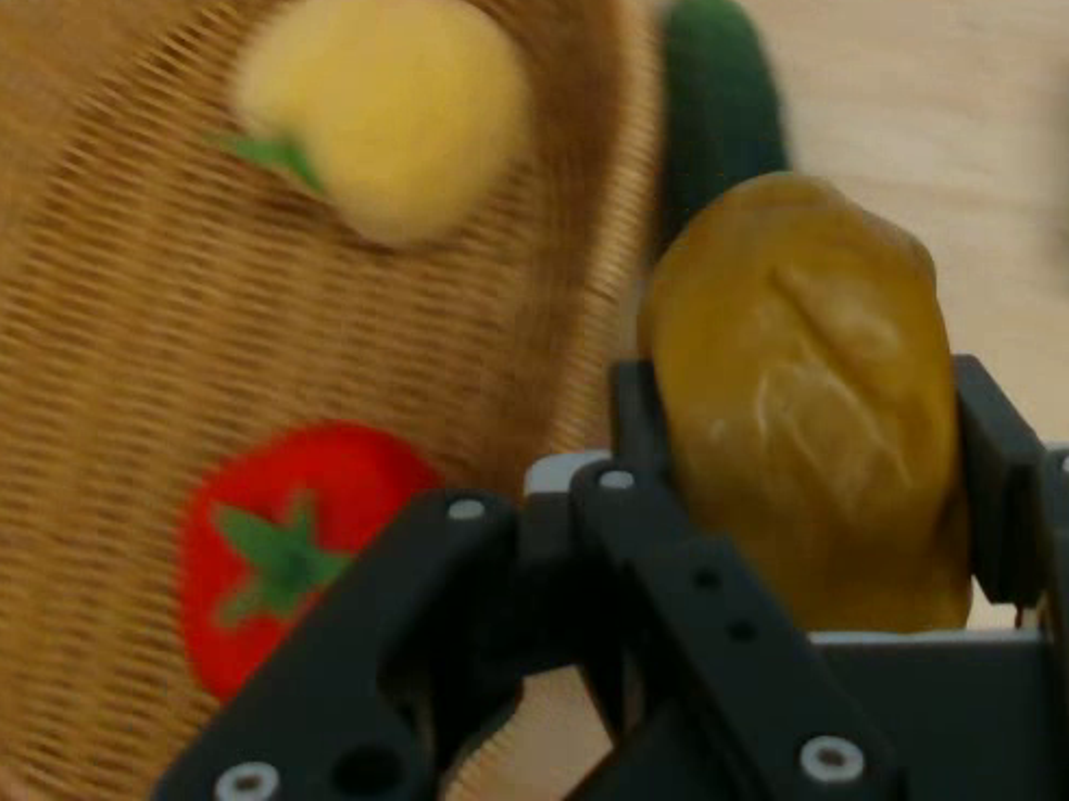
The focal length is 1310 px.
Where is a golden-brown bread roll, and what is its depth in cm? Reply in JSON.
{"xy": [813, 400], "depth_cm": 17.1}
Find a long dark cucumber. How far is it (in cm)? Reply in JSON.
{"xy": [720, 109], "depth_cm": 36.6}
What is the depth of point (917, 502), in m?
0.167
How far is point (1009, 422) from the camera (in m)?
0.169
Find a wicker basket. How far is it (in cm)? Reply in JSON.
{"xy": [20, 302], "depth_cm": 43.0}
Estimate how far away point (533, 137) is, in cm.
41.1
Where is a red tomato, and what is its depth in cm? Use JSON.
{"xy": [290, 545], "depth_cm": 32.4}
